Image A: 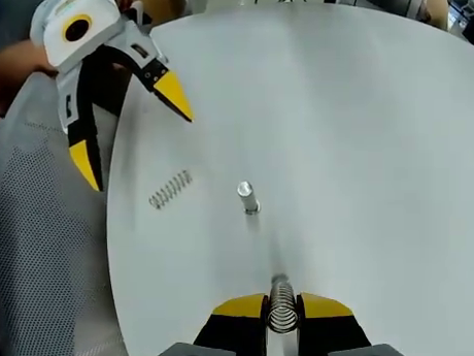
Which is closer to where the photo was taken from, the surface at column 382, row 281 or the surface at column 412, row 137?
the surface at column 382, row 281

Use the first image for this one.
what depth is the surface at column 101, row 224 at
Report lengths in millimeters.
249 mm

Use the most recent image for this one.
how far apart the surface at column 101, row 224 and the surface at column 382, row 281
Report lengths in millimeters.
340 mm

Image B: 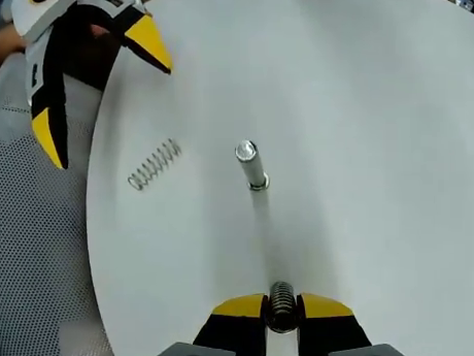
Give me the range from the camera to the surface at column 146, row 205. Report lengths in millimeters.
174 mm

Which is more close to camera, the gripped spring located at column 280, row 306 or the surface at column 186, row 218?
the gripped spring located at column 280, row 306

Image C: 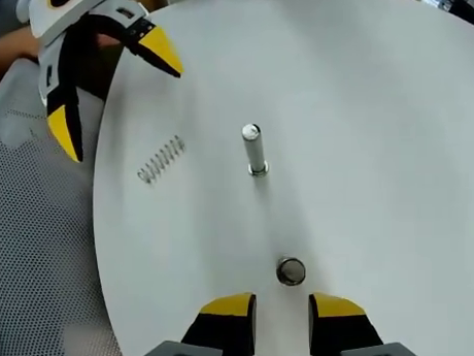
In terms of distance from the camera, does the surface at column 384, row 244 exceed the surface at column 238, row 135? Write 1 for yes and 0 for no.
0

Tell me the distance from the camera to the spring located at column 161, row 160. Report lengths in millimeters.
203 mm

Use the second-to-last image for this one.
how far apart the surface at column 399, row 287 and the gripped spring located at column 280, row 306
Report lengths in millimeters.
100 mm

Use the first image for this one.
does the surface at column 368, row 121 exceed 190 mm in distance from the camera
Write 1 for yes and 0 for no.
1

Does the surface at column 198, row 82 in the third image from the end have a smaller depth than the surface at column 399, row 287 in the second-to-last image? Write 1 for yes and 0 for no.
0

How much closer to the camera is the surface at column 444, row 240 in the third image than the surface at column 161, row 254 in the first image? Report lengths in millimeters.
83 mm

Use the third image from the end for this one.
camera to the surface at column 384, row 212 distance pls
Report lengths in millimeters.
189 mm

